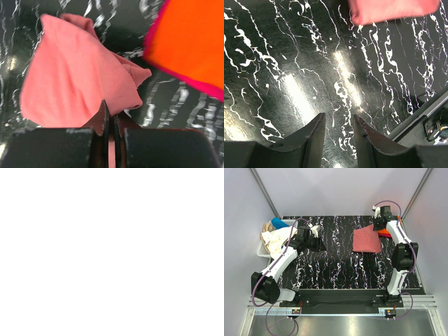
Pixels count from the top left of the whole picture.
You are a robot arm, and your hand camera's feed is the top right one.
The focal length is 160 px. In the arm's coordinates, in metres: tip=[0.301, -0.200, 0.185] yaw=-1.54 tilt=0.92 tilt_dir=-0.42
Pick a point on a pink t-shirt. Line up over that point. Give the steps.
Pink t-shirt: at (392, 10)
Where the gripper would land: (295, 101)
Gap right in the image ≈ 0.196 m
Gap up in the image ≈ 0.197 m
Image right, in the arm's axes = (cos(yaw), sin(yaw)) = (cos(-1.54), sin(-1.54)) = (0.031, -1.000)
Image up, in the arm's axes = (-sin(yaw), cos(yaw)) = (1.000, 0.031)
Move = gap right × image right + gap up × image up = 0.196 × (0.031, -1.000) + 0.197 × (1.000, 0.031) = (0.203, -0.190) m
Target = tip + move = (0.301, -0.200) + (0.203, -0.190) = (0.504, -0.390) m
Distance to move = √(0.203² + (-0.190)²) = 0.278 m
Already lined up (within 0.02 m)? 0.278 ≥ 0.02, so no
